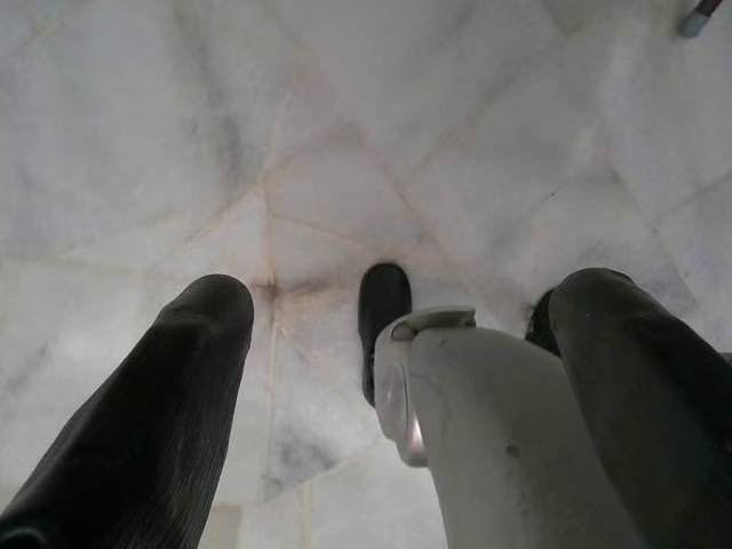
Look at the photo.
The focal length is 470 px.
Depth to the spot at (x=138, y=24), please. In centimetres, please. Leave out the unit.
55.9
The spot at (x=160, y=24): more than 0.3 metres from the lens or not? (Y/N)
Y
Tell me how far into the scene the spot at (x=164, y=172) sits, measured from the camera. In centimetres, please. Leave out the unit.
57.8
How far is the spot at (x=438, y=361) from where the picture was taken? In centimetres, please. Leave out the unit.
21.5
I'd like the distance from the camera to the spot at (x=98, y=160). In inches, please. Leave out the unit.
22.7
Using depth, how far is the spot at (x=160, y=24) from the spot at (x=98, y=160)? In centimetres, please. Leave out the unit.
18.2
